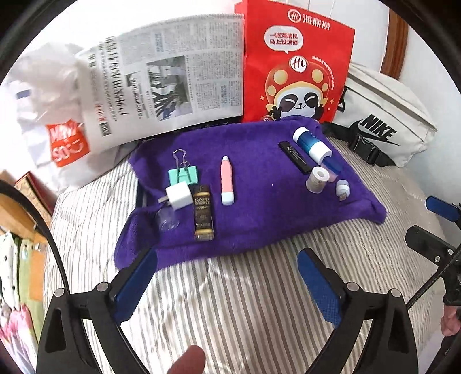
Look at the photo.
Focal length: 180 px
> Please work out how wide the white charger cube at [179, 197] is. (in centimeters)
about 3 cm
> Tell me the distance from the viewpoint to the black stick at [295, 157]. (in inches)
about 11 in
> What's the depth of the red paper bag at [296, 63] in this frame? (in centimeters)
about 23 cm
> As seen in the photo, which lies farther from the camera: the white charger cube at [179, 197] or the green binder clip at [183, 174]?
the green binder clip
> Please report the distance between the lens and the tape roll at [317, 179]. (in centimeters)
about 23 cm
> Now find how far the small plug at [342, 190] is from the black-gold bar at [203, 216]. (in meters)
about 0.21 m
